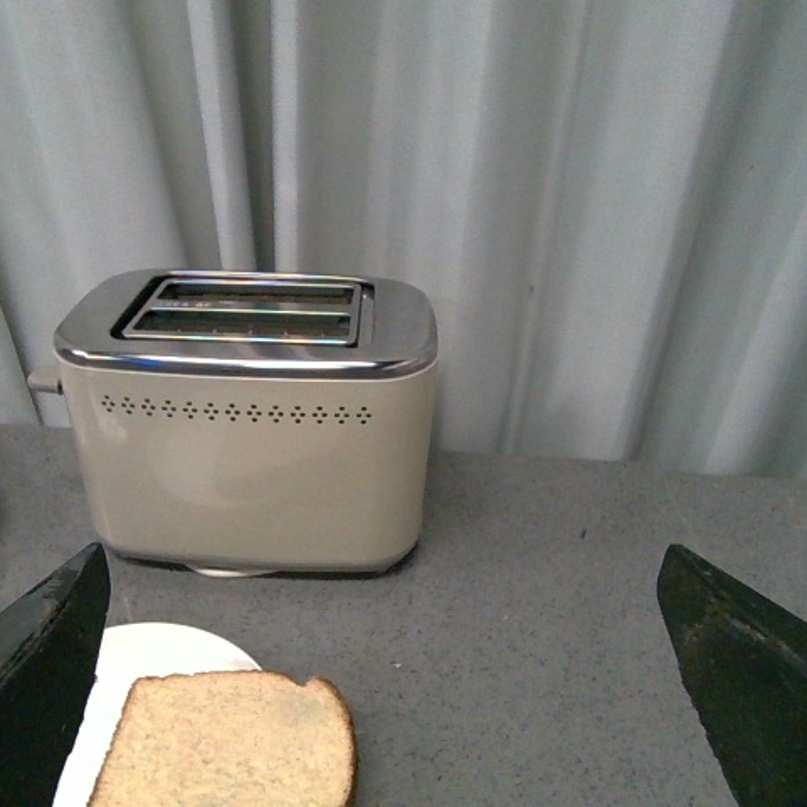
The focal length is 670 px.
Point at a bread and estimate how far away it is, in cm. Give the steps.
Pixel: (244, 738)
Edge pixels: (113, 738), (353, 738)
Span in the image = 353 - 113 = 240 px
Actual span ≈ 13.1 cm
Depth = focal length × actual span / span in the image = 670 × 13.1 / 240 = 36.6 cm
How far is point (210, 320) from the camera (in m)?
0.441
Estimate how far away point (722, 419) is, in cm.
60.7
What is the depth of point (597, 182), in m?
0.528
